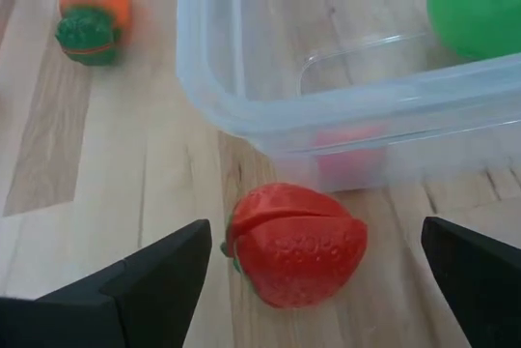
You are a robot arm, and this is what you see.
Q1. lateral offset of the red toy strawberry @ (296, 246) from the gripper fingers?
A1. left: 0.3 inches

